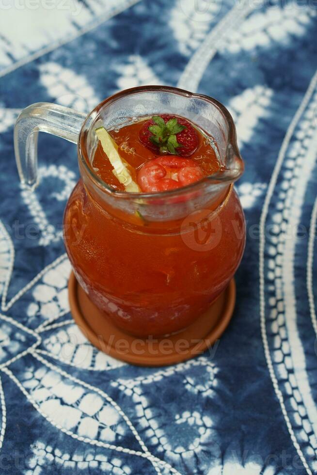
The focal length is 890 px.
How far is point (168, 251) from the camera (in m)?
0.482
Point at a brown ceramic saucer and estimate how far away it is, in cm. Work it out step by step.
Pixel: (151, 345)
Edges: (78, 326), (221, 333)
Apparent span = √((221 - 78)² + (333 - 326)²) = 143 px
Real span ≈ 9.0 cm
Distance = focal length × real span / apparent span = 890 × 9.0 / 143 = 56.0 cm
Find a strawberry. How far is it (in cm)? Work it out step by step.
Pixel: (169, 135)
Edges: (141, 129), (198, 141)
Apparent span = √((198 - 141)² + (141 - 129)²) = 58 px
Real span ≈ 3.3 cm
Distance = focal length × real span / apparent span = 890 × 3.3 / 58 = 50.6 cm
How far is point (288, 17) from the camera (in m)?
0.730
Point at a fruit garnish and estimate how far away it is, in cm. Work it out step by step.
Pixel: (167, 174)
Edges: (136, 179), (200, 169)
Apparent span = √((200 - 136)² + (179 - 169)²) = 65 px
Real span ≈ 3.5 cm
Distance = focal length × real span / apparent span = 890 × 3.5 / 65 = 47.9 cm
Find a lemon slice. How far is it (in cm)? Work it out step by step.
Pixel: (116, 161)
Edges: (98, 127), (134, 192)
Apparent span = √((134 - 98)² + (192 - 127)²) = 74 px
Real span ≈ 4.1 cm
Distance = focal length × real span / apparent span = 890 × 4.1 / 74 = 49.3 cm
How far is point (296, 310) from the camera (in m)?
0.580
